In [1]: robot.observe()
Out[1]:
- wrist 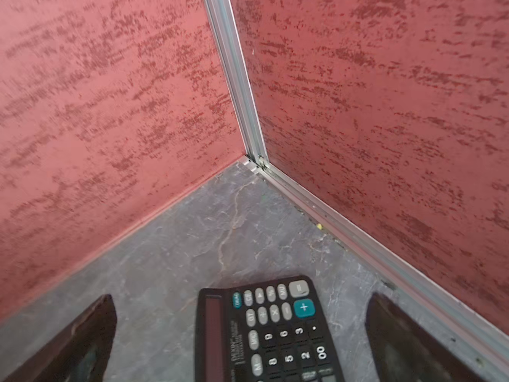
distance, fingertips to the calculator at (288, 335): 22.8 centimetres.
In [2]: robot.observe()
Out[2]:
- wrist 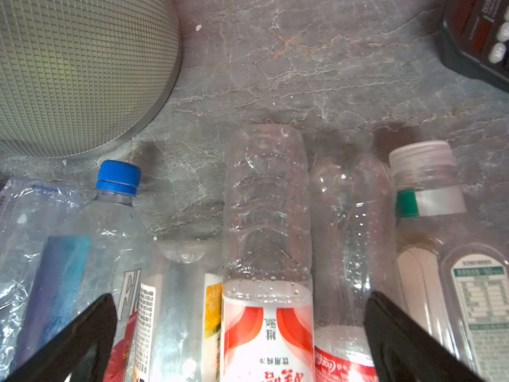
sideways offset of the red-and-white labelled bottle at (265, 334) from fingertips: Right by 1.6 centimetres.
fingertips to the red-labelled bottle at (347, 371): 10.3 centimetres.
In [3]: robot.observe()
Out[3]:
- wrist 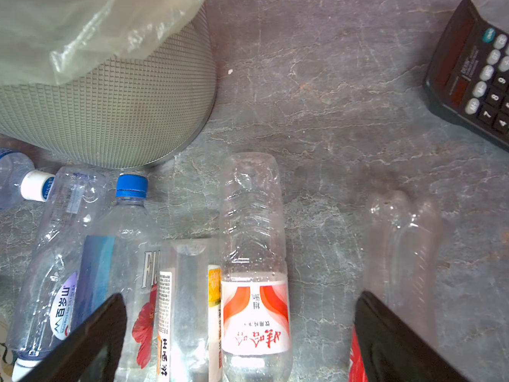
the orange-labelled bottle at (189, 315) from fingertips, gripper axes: Left by 4.2 centimetres, down by 11.8 centimetres, forward by 7.9 centimetres.
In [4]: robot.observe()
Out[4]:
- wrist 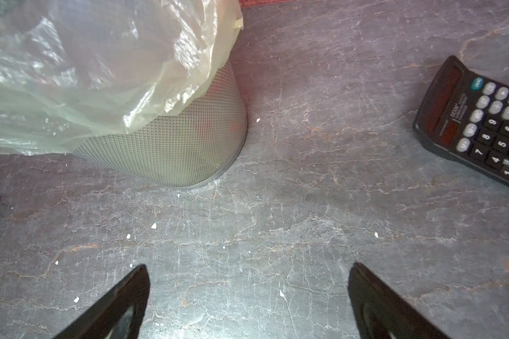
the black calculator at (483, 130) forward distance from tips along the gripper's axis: 17.9 centimetres.
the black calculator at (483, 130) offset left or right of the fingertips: Right by 28.8 centimetres.
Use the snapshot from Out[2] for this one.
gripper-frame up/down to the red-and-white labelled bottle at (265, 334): Down by 6.2 centimetres.
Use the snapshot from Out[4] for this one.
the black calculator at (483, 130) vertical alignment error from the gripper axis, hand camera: Up by 0.7 centimetres.
